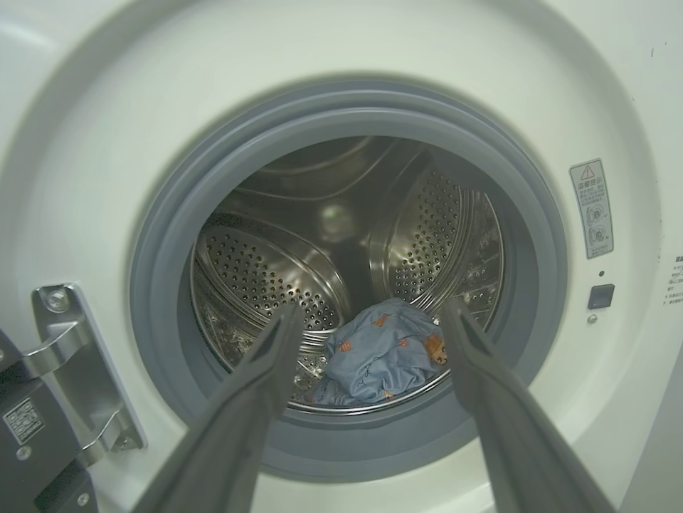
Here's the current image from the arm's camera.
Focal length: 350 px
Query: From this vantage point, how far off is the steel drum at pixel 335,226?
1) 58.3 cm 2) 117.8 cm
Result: 1
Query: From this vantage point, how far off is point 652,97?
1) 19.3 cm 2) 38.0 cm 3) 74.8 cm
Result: 1
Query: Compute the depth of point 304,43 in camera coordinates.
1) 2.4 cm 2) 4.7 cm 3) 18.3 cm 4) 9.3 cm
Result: 3
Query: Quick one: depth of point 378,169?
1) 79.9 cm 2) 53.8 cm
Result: 2
